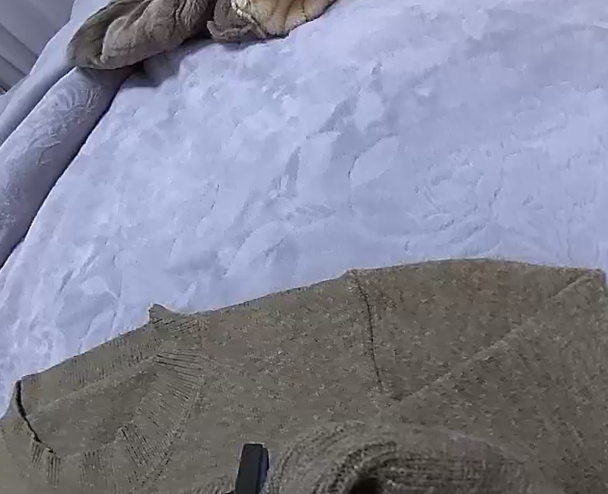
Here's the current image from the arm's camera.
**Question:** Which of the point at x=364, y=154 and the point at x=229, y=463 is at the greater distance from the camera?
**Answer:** point at x=364, y=154

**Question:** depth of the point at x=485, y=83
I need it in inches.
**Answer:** 7.7

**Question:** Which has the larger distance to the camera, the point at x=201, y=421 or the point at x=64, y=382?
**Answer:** point at x=64, y=382

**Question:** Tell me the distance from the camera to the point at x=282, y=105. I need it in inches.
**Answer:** 10.7

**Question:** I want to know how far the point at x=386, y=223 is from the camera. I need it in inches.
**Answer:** 7.5

